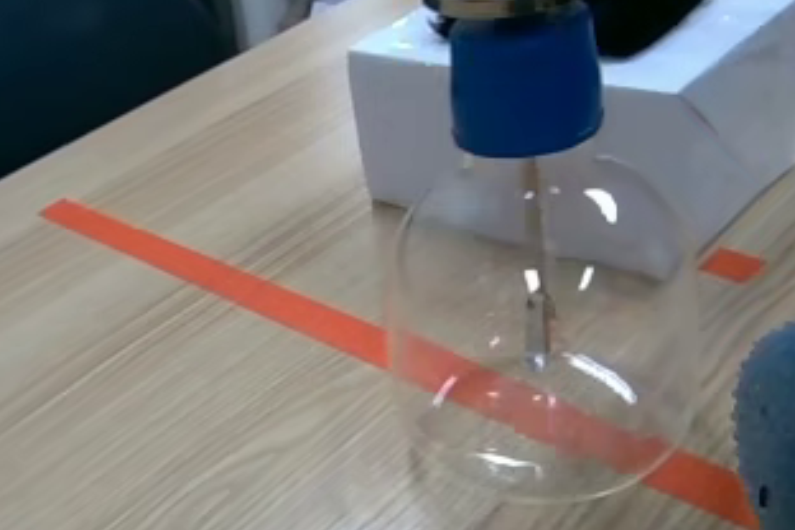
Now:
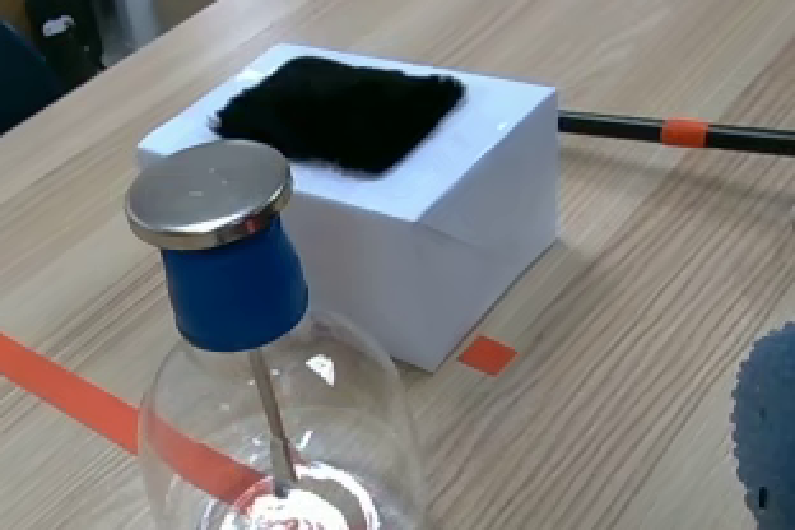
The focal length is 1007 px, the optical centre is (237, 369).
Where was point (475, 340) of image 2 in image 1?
[716, 251]
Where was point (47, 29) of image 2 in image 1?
hidden
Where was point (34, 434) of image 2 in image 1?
[231, 333]
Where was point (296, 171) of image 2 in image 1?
hidden
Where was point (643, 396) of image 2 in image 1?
out of view
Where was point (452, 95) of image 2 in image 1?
out of view
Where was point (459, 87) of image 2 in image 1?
out of view
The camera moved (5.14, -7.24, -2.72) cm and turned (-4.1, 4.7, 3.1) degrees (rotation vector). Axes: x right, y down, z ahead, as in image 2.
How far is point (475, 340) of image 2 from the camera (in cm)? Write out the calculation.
In image 1: (716, 251)
Lens distortion: small
With the camera's turn undone = (716, 251) rotated by (4.1, -4.7, -3.1) degrees = (614, 159)
Parallax in y = 159 - 340 = -181 px
Pixels from centre = 159 - 369 = -210 px
Depth = (focal length * move down - pixels from centre * move ahead) / parallax = (1007 * (-7.24) - (-210) * (-2.72)) / (-181) = (-7290.68 - 571.2) / (-181) = -7861.88 / (-181) = 43.4 cm
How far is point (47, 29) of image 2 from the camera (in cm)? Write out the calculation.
In image 1: hidden, so can't triangulate
Depth: about 202.9 cm
